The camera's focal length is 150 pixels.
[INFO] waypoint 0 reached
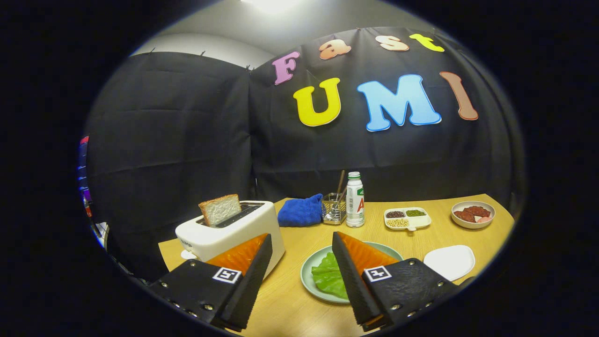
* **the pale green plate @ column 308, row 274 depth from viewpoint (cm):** 25.3
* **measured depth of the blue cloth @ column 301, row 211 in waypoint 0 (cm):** 55.6
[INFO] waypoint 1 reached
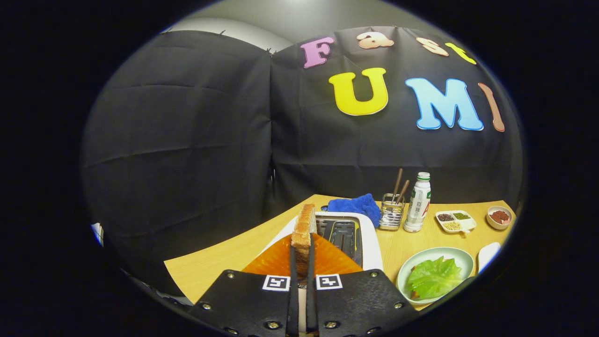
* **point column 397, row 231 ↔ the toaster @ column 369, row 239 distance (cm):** 34.8
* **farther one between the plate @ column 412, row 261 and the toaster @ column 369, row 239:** plate
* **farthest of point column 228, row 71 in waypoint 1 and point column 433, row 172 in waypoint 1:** point column 228, row 71 in waypoint 1
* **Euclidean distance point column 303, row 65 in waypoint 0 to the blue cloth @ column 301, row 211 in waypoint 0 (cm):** 102.2
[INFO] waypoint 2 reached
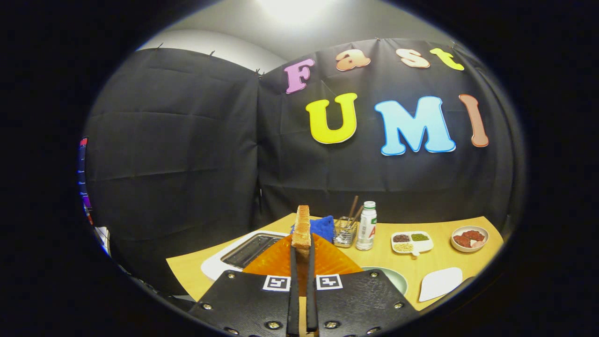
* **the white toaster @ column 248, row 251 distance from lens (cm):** 25.4
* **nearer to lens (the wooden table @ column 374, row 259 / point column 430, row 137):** wooden table @ column 374, row 259
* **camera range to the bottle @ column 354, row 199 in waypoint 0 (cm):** 44.7
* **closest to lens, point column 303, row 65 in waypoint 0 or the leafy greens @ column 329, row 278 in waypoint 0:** leafy greens @ column 329, row 278 in waypoint 0
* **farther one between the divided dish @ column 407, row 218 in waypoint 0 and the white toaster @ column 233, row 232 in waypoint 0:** divided dish
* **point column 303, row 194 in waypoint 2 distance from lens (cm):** 88.4
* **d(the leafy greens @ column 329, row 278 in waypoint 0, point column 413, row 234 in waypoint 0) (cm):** 30.9
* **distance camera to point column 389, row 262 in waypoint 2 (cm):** 35.0
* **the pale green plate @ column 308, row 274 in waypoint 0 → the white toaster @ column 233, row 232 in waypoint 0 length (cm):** 18.8
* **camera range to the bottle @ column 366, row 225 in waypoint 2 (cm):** 42.9
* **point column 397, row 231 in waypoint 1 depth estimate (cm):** 38.6
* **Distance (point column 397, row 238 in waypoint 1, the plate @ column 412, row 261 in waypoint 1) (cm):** 13.9
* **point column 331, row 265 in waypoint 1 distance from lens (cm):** 8.3
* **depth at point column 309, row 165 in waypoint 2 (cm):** 85.7
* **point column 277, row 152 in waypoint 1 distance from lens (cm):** 97.5
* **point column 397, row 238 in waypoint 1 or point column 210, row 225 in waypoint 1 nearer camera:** point column 397, row 238 in waypoint 1
